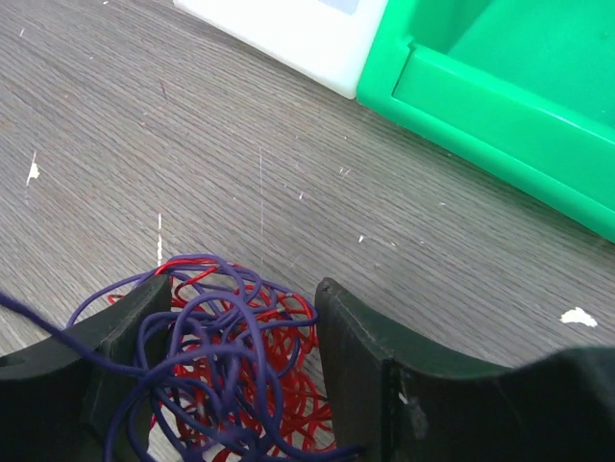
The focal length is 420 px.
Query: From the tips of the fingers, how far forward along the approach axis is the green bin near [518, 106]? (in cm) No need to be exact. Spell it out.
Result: four centimetres
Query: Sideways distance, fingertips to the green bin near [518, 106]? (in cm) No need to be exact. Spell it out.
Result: right nine centimetres
